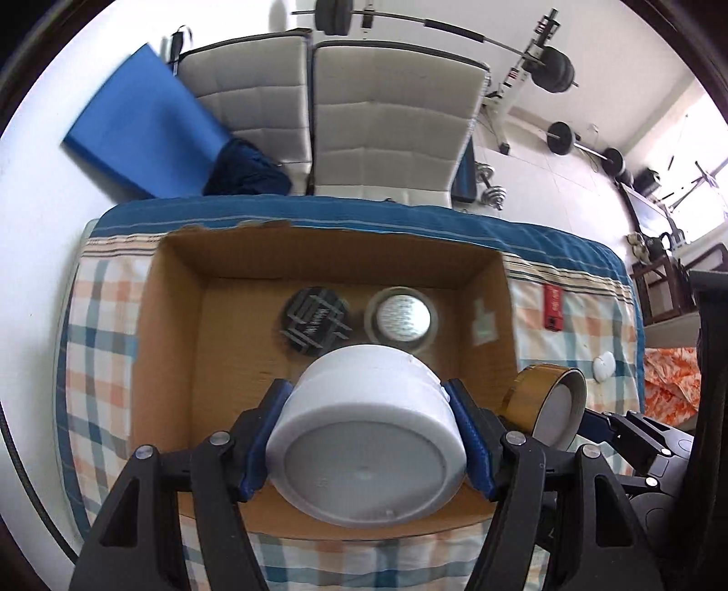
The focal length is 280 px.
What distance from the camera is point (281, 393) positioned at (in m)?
0.096

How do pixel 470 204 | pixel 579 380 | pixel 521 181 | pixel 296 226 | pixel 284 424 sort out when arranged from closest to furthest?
pixel 284 424 < pixel 579 380 < pixel 296 226 < pixel 470 204 < pixel 521 181

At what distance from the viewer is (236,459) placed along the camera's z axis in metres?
0.065

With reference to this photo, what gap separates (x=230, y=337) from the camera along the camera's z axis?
0.293m

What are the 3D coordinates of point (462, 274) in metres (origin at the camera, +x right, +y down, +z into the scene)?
(0.107, -0.037, 0.293)

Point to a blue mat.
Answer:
[141, 122]

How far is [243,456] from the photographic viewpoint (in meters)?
0.066

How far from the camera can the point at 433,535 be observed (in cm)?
25.3

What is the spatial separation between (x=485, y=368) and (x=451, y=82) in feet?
1.886

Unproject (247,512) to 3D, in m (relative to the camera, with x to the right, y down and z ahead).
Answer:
(-0.101, 0.175, 0.177)

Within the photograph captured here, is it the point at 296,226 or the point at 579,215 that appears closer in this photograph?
the point at 296,226

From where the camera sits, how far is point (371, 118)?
1.763 feet

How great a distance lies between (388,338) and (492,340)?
0.342 ft

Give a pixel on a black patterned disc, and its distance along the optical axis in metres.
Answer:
[315, 326], 0.283 metres

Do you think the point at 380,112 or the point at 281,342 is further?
the point at 380,112

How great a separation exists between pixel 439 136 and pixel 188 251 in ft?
2.000

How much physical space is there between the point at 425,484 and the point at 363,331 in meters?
0.231

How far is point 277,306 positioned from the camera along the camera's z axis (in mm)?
308

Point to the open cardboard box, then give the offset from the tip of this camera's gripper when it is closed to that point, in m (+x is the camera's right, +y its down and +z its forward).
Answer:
(171, 328), offset (-0.196, -0.014, 0.105)

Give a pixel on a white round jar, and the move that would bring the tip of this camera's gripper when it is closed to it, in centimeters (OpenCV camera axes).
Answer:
(368, 437), offset (0.1, 0.2, -5.7)

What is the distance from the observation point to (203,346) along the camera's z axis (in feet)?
0.938
